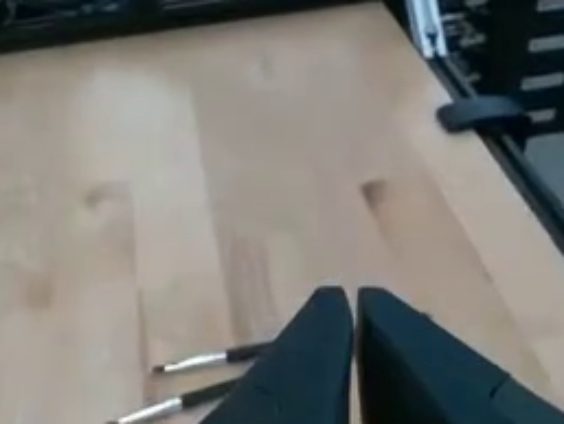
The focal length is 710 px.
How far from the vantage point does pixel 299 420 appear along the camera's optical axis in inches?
2.57

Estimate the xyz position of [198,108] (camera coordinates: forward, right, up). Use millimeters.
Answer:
(522, -62, 76)

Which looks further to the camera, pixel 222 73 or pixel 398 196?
pixel 222 73

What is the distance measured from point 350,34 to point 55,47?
25.3cm

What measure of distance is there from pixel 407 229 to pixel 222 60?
241 mm

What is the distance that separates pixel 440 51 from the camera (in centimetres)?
56.3

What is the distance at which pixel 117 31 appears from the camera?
2.011 feet

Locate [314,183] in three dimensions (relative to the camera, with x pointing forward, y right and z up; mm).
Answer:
(450, 21, 18)

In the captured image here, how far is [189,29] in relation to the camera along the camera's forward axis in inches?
24.33

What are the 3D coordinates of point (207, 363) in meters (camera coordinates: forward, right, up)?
(0.350, -0.037, -0.074)

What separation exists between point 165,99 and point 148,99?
14 millimetres

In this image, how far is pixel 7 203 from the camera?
45.2 centimetres

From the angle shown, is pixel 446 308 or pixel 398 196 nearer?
pixel 446 308

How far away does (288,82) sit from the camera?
54.2cm

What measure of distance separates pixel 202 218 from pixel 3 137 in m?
0.181

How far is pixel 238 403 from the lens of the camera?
6.9cm

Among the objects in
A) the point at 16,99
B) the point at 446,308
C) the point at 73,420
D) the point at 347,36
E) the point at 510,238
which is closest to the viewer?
the point at 73,420

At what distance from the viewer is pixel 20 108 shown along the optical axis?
1.758ft

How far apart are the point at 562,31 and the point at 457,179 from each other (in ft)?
1.079

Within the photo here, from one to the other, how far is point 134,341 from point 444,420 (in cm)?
31.5

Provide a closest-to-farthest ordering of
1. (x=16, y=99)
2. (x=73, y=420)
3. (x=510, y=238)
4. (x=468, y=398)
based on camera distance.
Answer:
(x=468, y=398) < (x=73, y=420) < (x=510, y=238) < (x=16, y=99)

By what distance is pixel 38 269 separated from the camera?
40.6 cm

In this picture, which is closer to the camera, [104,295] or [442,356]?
[442,356]
